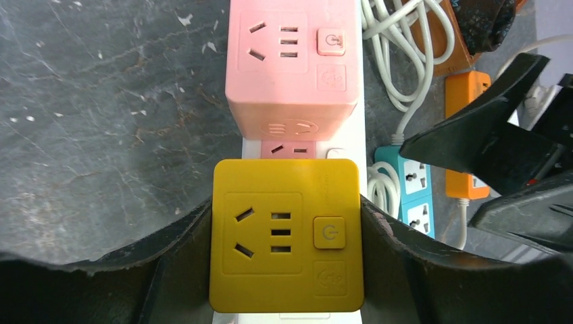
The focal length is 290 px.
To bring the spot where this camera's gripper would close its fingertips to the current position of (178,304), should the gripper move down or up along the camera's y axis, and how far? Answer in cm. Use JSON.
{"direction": "down", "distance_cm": 2.2}

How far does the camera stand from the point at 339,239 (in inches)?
4.48

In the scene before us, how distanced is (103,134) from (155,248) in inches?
5.67

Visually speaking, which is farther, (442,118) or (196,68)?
(442,118)

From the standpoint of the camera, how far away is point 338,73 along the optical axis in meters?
0.124

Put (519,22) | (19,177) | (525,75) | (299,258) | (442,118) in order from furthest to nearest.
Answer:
(519,22)
(442,118)
(525,75)
(19,177)
(299,258)

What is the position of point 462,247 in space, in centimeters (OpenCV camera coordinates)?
(23.2, 11.4, 39.2)

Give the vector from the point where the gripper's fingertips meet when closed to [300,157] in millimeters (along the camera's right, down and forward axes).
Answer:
(7, -22, 18)

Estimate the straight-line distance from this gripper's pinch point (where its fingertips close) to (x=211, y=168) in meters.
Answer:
0.098

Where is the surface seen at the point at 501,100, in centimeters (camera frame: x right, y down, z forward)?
(15.6, -4.6, 21.4)

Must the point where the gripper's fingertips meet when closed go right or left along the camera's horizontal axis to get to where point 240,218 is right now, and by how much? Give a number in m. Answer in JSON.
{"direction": "left", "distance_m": 0.018}

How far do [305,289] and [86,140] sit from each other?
0.167 meters

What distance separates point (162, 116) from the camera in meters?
0.207

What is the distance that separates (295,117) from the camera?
0.137m

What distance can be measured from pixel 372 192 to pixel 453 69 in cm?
19.1

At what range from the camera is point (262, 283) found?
4.58 inches

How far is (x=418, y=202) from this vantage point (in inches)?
11.86

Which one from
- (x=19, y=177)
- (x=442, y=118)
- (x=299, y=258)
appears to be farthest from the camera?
(x=442, y=118)

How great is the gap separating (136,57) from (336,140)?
14.7 centimetres

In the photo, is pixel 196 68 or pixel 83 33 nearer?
pixel 83 33

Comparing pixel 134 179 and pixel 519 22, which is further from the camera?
pixel 519 22

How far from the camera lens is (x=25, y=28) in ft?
0.557

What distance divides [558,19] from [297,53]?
0.637 m

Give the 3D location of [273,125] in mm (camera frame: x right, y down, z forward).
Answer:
(-9, -19, 147)

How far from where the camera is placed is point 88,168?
0.186 meters

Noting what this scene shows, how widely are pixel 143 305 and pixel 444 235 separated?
0.397 m

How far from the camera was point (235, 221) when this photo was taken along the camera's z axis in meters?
0.117
